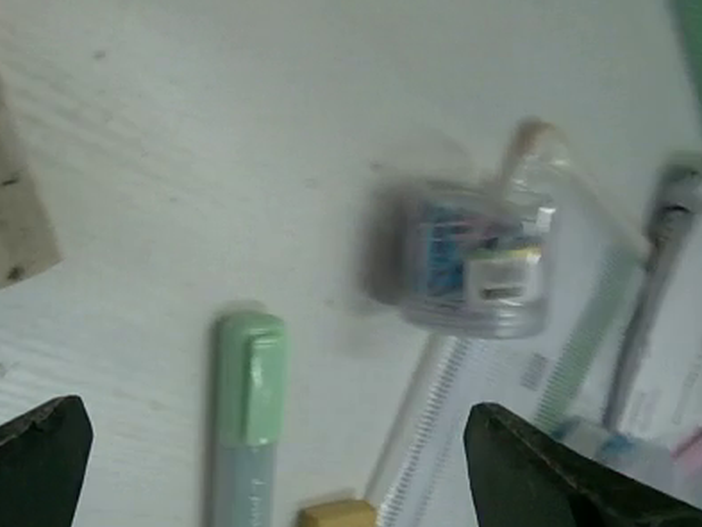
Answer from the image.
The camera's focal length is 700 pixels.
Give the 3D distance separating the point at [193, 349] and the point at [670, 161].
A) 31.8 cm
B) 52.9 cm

A) 31.8 cm

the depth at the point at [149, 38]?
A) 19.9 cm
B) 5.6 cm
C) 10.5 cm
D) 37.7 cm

A) 19.9 cm

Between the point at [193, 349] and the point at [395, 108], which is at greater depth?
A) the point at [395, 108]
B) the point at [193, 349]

A) the point at [395, 108]

